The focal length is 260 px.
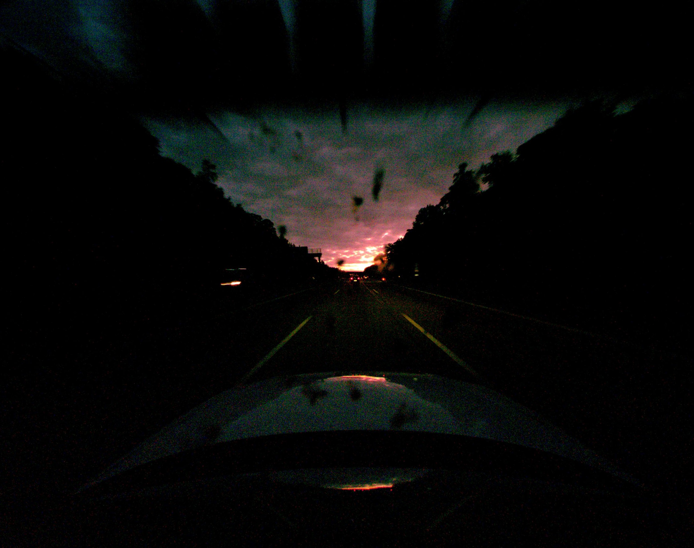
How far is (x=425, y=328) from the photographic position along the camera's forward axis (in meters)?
7.00

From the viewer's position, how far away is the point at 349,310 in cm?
1089

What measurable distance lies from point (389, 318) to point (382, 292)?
1285 cm

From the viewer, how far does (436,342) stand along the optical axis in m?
5.60

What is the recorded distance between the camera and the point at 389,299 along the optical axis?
15.3 metres

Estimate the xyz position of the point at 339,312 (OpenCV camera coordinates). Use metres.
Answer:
(-0.49, 1.56, 10.35)

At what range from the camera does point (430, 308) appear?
434 inches

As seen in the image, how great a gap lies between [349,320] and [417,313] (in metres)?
2.80

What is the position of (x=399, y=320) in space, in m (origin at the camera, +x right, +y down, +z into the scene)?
(1.53, 1.52, 8.27)

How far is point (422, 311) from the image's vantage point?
33.0 ft

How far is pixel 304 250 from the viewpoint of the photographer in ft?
185

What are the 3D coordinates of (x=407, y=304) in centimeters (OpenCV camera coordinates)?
(274, 152, 1270)

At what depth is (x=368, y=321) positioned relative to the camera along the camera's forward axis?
8213 mm

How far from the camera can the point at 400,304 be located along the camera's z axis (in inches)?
497
